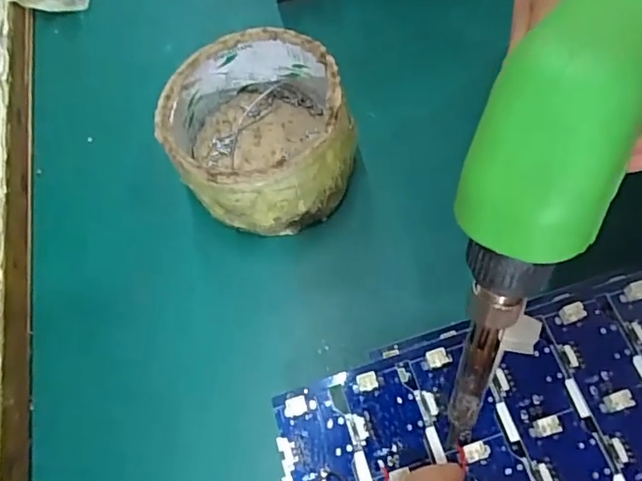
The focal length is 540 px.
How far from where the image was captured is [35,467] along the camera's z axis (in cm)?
22.5

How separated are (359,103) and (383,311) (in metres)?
0.11

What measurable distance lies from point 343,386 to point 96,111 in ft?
0.75

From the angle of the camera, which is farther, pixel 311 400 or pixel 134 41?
pixel 134 41

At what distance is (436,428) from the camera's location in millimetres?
174

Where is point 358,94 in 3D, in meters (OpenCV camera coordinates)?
(0.020, -0.077, 0.288)

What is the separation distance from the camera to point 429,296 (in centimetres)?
24.3

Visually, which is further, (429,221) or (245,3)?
(245,3)

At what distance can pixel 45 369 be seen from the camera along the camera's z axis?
0.24 m

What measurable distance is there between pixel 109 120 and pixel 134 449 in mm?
185

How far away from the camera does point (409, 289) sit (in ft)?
0.80

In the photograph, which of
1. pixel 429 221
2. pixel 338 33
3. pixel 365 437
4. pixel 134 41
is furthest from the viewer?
pixel 134 41

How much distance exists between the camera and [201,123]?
0.907ft

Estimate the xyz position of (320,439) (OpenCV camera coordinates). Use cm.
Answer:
(0.0, 6.5, 17.6)

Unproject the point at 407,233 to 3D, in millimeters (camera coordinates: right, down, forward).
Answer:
(41, -3, 256)

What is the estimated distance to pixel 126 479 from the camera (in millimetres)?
226

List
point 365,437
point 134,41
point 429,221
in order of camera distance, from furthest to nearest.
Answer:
point 134,41 → point 429,221 → point 365,437

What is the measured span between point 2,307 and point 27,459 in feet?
0.21

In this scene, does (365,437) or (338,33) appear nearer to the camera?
(365,437)

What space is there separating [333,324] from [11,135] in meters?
0.19

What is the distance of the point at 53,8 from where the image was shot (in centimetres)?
32.6

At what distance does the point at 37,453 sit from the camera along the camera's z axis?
0.23 meters

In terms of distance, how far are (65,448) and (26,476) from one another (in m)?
0.02
